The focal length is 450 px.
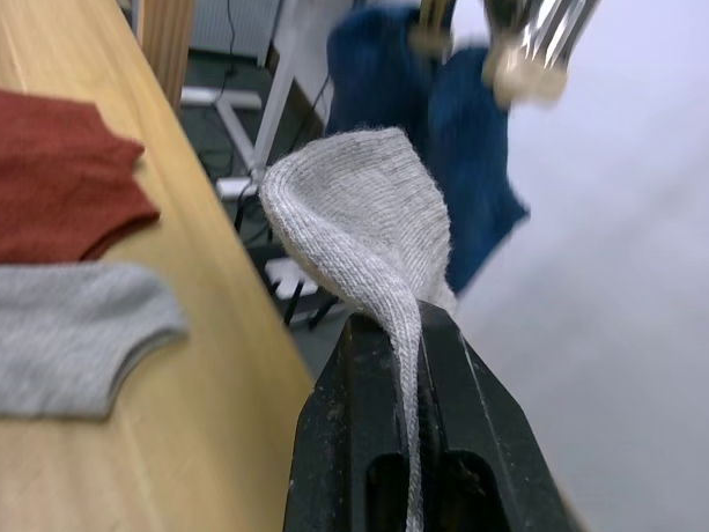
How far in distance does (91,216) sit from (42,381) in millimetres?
109

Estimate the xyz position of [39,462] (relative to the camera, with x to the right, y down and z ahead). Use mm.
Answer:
(-144, 90, 204)

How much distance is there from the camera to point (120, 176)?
30.8 cm

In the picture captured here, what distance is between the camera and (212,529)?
0.21 meters

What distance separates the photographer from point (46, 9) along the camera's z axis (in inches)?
16.71

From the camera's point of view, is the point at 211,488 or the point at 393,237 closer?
the point at 393,237

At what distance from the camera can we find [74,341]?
0.23 metres

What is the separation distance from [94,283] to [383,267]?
216 mm

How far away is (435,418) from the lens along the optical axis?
65 mm

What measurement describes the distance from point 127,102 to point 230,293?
0.20m

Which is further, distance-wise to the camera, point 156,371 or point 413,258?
point 156,371

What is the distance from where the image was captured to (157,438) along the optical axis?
0.23m

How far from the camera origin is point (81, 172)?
29.7 cm

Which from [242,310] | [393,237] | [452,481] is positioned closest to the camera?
[452,481]

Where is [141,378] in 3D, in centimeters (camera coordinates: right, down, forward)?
(-11.5, 6.1, 24.4)

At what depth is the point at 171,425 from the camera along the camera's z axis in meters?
0.23

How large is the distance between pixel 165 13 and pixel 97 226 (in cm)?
27.3

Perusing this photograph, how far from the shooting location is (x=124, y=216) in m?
0.29

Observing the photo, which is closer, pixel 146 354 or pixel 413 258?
pixel 413 258

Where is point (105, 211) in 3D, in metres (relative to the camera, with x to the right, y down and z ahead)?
(-0.160, -0.035, 0.289)

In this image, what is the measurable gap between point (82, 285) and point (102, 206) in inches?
2.86

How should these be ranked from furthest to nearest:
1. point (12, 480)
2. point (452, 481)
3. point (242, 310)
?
1. point (242, 310)
2. point (12, 480)
3. point (452, 481)
